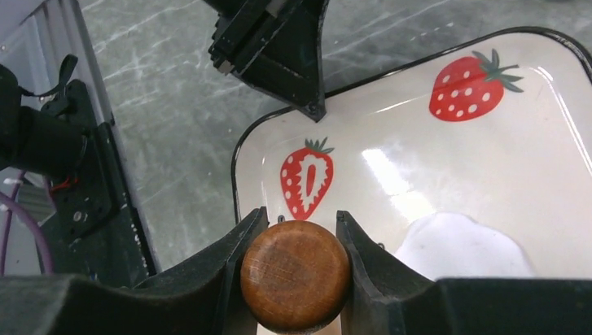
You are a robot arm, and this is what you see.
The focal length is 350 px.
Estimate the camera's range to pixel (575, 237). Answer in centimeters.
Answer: approximately 19.9 cm
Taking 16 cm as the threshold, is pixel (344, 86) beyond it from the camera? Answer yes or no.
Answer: yes
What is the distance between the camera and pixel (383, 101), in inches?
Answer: approximately 10.8 in
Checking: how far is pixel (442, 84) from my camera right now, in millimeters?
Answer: approximately 258 mm
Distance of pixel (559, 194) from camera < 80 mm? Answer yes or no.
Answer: no
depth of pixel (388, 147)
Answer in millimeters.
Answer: approximately 264 mm
